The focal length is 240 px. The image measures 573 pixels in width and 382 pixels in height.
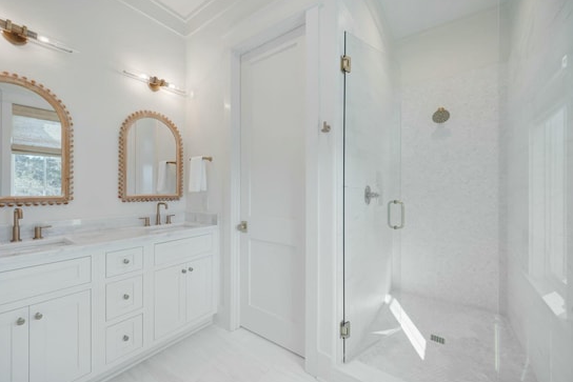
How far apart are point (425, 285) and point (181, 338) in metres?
2.29

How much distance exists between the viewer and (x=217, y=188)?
2076mm

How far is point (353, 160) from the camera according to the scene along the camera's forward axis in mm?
1621

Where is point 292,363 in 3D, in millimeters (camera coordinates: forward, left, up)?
(1619, -28, -1162)

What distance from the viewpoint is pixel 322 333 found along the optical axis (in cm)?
150

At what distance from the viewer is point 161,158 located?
2.14 meters

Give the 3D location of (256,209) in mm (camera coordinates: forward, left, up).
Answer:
(1925, 254, -154)

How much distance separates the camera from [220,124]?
2.04 meters

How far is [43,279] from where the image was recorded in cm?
110

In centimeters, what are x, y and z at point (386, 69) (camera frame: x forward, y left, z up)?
(219, -85, 105)

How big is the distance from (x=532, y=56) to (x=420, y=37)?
1182 millimetres

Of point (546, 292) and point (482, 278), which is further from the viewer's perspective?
point (482, 278)

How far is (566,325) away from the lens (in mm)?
1120

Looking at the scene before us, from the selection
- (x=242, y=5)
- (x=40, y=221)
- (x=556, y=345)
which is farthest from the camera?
(x=242, y=5)

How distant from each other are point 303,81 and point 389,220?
56.6 inches

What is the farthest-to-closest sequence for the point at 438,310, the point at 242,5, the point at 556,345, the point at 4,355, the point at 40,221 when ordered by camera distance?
the point at 438,310
the point at 242,5
the point at 40,221
the point at 556,345
the point at 4,355

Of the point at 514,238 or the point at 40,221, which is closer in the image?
the point at 40,221

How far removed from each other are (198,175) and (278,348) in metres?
1.51

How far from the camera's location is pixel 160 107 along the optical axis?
2146 mm

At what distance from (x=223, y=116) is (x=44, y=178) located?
4.31 ft

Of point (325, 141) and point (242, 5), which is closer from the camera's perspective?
point (325, 141)

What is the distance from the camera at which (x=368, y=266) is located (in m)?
1.92

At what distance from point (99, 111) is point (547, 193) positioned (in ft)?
9.18
